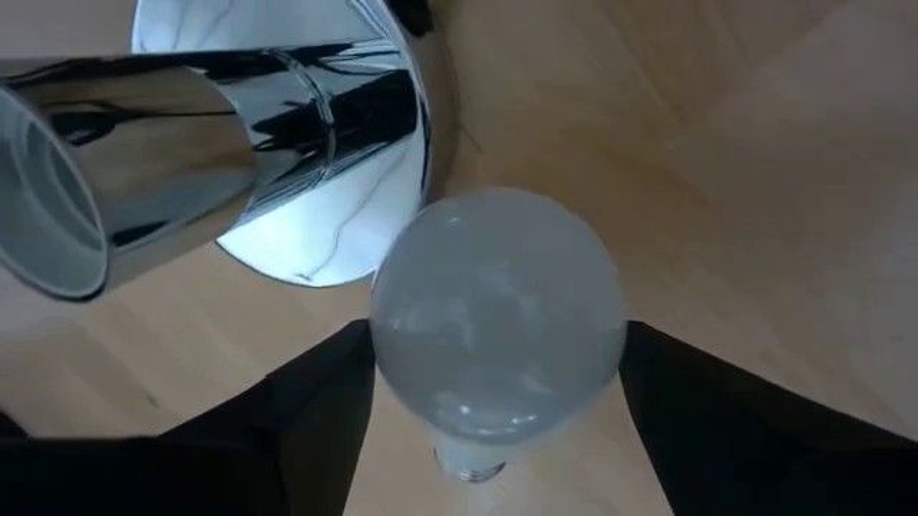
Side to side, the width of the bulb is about 5.1 centimeters.
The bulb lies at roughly 8.7 centimeters from the camera.
